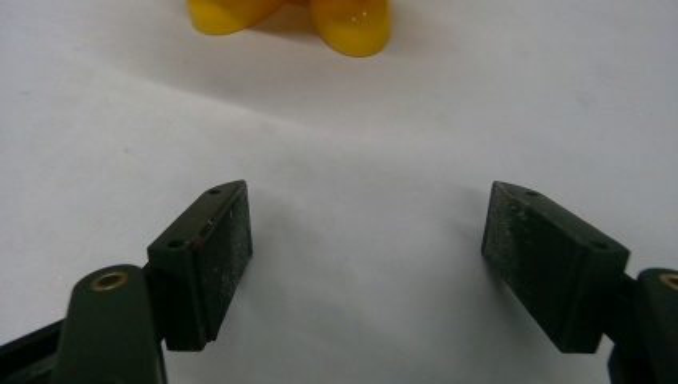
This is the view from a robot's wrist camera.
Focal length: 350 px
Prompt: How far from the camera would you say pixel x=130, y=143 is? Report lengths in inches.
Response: 4.8

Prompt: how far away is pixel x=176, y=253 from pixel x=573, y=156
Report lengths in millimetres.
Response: 128

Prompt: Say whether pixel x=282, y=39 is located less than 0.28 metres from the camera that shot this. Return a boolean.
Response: True

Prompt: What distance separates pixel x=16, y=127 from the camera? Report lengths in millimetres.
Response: 125

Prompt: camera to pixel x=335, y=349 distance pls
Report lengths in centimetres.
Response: 9.1

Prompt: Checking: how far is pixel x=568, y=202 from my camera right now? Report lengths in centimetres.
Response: 11.2

